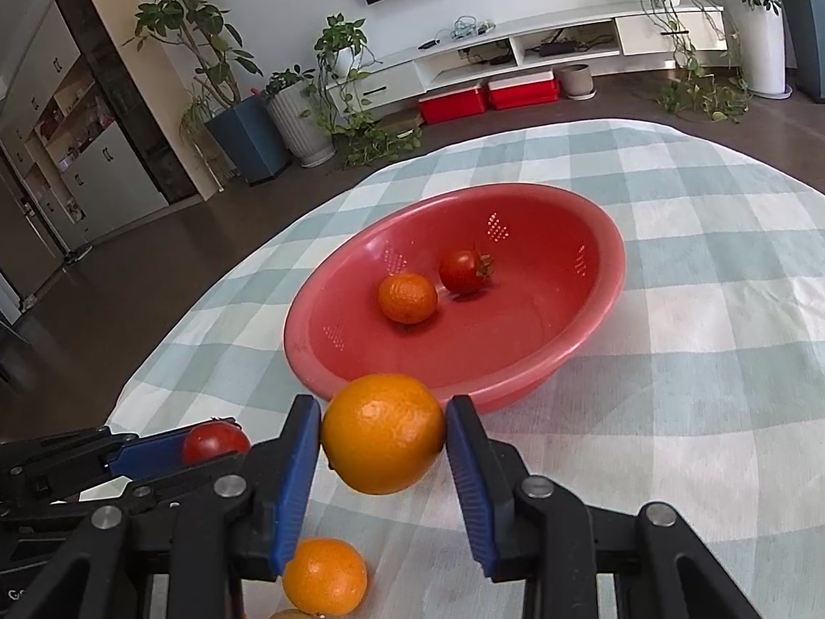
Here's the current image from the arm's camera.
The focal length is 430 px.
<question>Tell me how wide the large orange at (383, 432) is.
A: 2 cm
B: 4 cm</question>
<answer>B</answer>
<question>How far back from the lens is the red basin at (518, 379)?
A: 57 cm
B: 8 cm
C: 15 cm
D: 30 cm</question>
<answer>C</answer>
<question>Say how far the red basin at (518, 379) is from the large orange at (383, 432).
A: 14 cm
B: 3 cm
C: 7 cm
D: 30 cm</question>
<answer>C</answer>
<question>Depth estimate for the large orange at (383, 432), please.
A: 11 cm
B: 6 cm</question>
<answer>A</answer>
